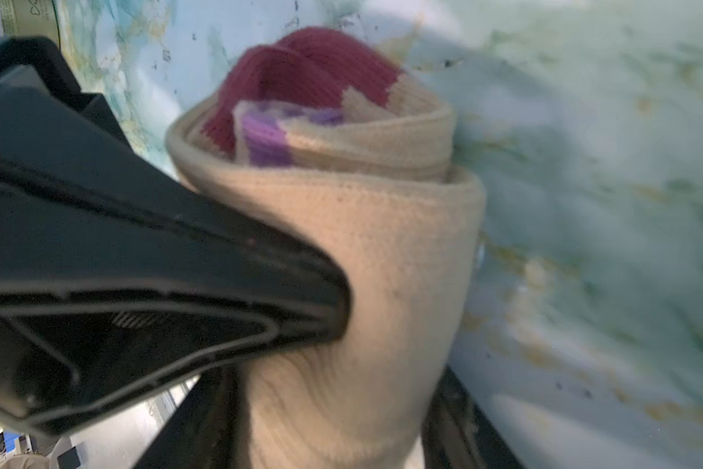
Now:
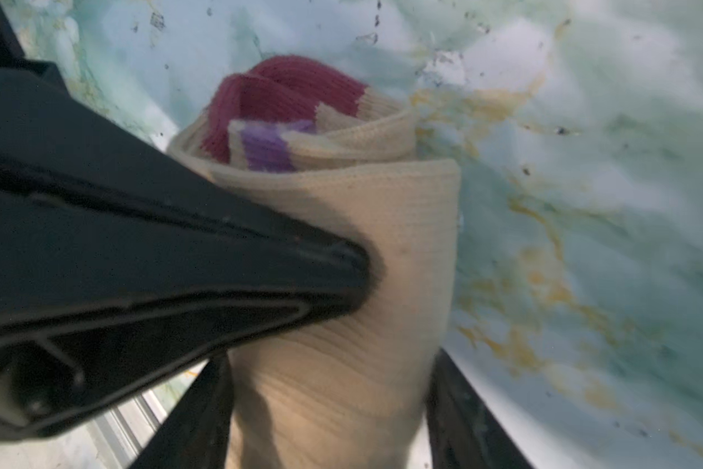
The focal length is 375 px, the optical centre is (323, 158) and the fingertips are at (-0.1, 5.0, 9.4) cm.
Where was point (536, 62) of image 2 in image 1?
[415, 2]
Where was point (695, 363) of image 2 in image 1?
[623, 299]
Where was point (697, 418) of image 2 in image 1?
[639, 368]
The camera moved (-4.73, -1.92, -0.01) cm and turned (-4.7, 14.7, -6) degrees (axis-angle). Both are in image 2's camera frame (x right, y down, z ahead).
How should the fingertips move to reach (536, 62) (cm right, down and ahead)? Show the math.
Match in image 1: (415, 2)
Lens distortion: small
Without the rotation = (415, 2) rotated by (4.7, -14.7, 6) degrees = (336, -24)
Shift in x = 336 - 536 = -200 px
Pixels from centre = 336 - 323 = 13 px
Depth = (focal length × move right - pixels from centre × move ahead) / shift = (375 × (-4.73) - 13 × (-0.01)) / (-200) = (-1773.75 - (-0.13)) / (-200) = -1773.62 / (-200) = 8.9 cm
Right of the camera ≈ 5.0 cm
Down from the camera ≈ -2.1 cm
Offset = (right, down, depth) - fingertips = (5.0, -2.1, 8.9) - (-0.1, 5.0, 9.4) = (5.1, -7.1, -0.5) cm
If I closed now, would that point be between the fingertips? no
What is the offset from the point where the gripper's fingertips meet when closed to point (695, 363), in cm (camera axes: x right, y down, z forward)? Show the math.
Match in image 1: (623, 299)
Lens distortion: small
Without the rotation = (623, 299) rotated by (4.7, -14.7, 6) degrees = (473, 269)
Shift in x = 473 - 695 = -222 px
Pixels from centre = 473 - 323 = 150 px
Depth = (focal length × move right - pixels from centre × move ahead) / shift = (375 × (-4.73) - 150 × (-0.01)) / (-222) = (-1773.75 - (-1.5)) / (-222) = -1772.25 / (-222) = 8.0 cm
Right of the camera ≈ 7.9 cm
Down from the camera ≈ 4.1 cm
Offset = (right, down, depth) - fingertips = (7.9, 4.1, 8.0) - (-0.1, 5.0, 9.4) = (8.0, -0.9, -1.4) cm
If I closed now, would that point be between the fingertips? no
